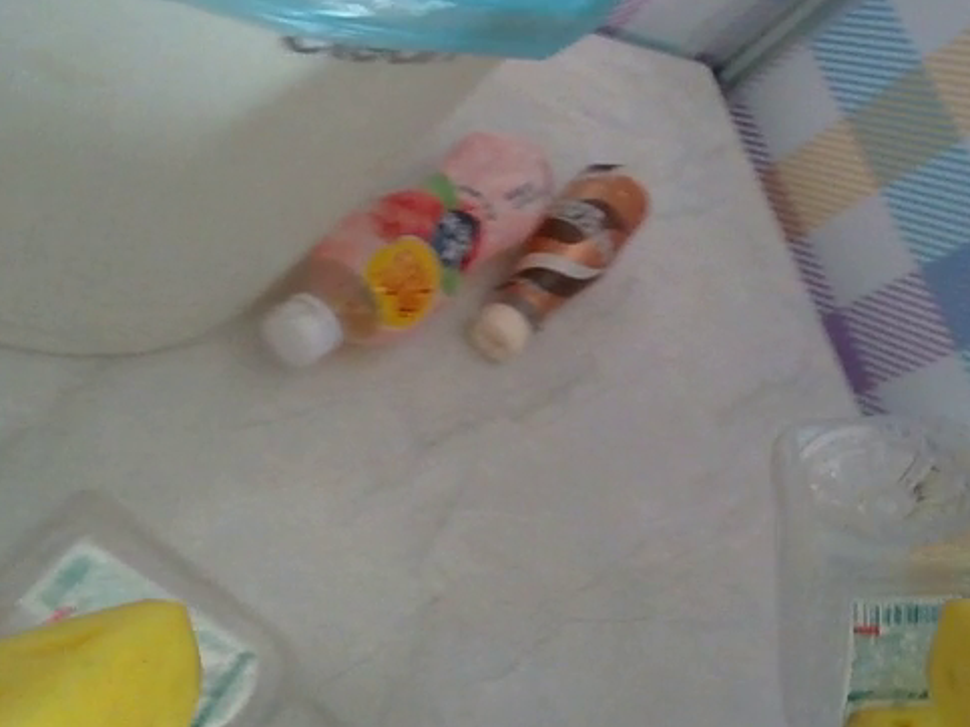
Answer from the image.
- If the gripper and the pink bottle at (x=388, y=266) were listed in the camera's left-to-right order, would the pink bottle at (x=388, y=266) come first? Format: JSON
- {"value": "yes"}
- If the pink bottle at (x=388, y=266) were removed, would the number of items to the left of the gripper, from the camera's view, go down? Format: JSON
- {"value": "yes"}
